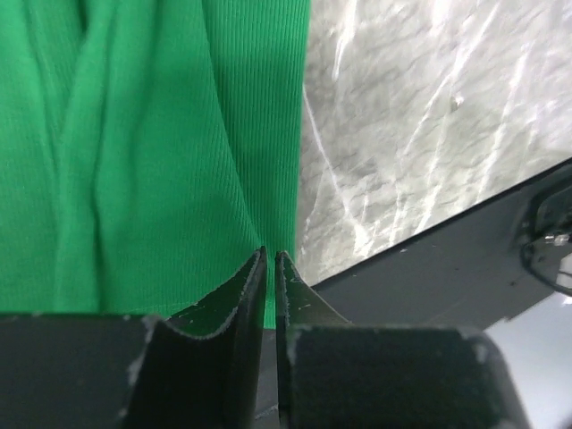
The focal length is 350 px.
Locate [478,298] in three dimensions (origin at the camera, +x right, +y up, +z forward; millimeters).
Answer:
(151, -63, 270)

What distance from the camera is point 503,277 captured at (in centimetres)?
27.6

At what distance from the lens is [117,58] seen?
11.8 centimetres

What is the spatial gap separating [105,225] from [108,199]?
0.035ft

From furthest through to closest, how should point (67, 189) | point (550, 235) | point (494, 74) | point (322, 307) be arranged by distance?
1. point (550, 235)
2. point (494, 74)
3. point (67, 189)
4. point (322, 307)

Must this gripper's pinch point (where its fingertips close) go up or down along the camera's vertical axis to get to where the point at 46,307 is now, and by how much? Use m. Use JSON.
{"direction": "down", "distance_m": 0.018}

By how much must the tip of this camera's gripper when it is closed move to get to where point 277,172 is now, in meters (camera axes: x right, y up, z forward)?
(0.003, 0.037, 0.008)

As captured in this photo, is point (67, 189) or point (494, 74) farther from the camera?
point (494, 74)

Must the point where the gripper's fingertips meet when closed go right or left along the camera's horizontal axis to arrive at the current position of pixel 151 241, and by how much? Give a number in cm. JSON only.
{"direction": "left", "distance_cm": 4.8}

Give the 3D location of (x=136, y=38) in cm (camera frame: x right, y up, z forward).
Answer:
(-5.1, 6.1, 11.8)

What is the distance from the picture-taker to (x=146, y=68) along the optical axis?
123 mm

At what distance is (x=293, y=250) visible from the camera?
0.177 m

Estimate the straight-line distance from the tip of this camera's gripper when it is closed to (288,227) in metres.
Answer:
0.025

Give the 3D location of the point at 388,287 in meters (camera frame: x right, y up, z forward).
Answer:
(0.066, -0.045, 0.222)

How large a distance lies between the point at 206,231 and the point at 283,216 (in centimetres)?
3.8

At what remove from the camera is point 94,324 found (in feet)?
0.110

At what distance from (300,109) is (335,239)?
0.244ft

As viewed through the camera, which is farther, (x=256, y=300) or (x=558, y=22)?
(x=558, y=22)

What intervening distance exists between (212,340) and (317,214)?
0.467ft

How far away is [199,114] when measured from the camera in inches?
5.21

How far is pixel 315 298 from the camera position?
3.70 inches

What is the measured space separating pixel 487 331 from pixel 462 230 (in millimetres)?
117

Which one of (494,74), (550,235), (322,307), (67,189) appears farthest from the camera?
(550,235)

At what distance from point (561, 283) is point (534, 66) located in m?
0.205

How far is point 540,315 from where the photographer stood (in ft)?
1.068

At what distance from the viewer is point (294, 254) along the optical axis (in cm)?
17.9

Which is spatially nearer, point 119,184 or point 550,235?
point 119,184
